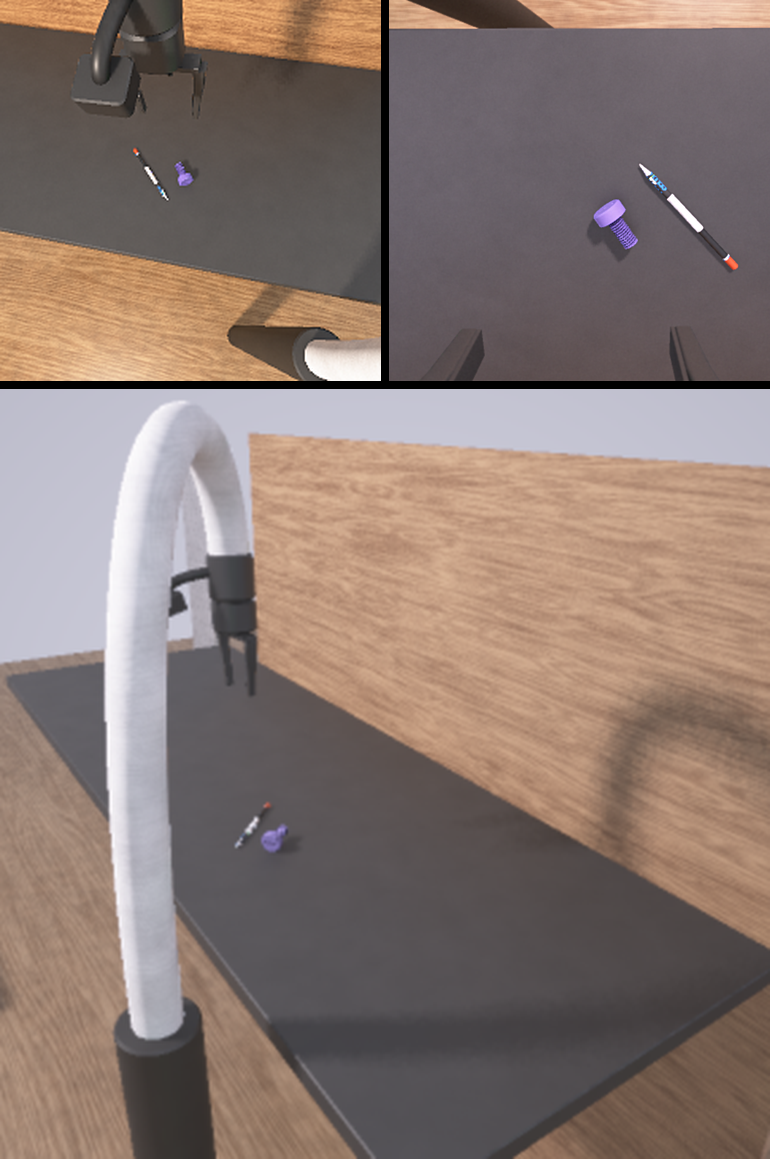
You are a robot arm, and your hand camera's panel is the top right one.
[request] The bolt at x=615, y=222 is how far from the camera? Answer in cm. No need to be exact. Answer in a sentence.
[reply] From the viewpoint of this photo, the bolt at x=615, y=222 is 36 centimetres away.
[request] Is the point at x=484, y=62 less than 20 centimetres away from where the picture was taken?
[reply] no
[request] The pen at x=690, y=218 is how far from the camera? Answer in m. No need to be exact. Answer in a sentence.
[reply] The distance between the lens and the pen at x=690, y=218 is 0.37 metres.
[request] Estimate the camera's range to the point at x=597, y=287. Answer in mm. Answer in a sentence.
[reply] The point at x=597, y=287 has a depth from the camera of 408 millimetres.
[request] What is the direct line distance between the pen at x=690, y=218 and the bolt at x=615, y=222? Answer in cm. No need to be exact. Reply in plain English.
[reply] Straight-line distance, the pen at x=690, y=218 to the bolt at x=615, y=222: 7 centimetres.
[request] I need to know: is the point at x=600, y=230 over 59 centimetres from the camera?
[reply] no
